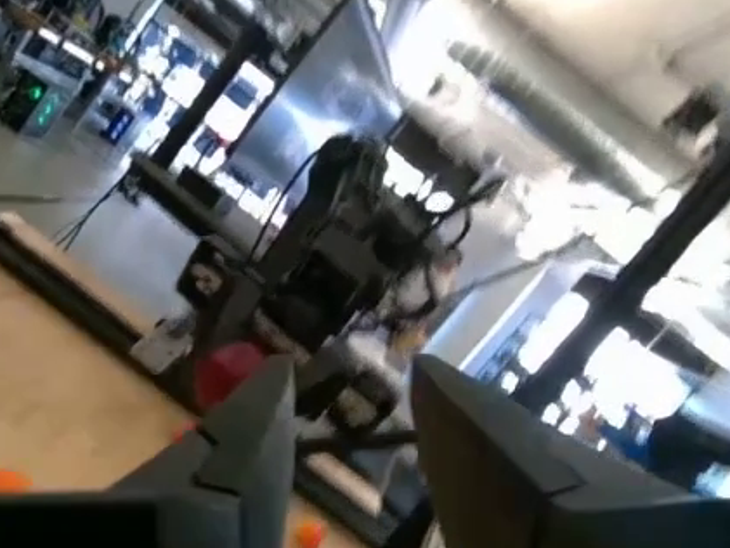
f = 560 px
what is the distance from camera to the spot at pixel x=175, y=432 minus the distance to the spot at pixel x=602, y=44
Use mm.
-3087 mm

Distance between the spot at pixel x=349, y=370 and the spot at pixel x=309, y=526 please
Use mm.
352 mm

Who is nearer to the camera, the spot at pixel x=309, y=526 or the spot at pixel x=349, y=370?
the spot at pixel x=349, y=370

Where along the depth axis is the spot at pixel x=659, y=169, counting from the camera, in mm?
4086 mm

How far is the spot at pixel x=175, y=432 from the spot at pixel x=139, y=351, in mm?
130 mm

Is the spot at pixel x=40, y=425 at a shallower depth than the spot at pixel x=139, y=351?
yes

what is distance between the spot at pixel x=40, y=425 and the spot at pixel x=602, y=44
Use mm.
4026 mm

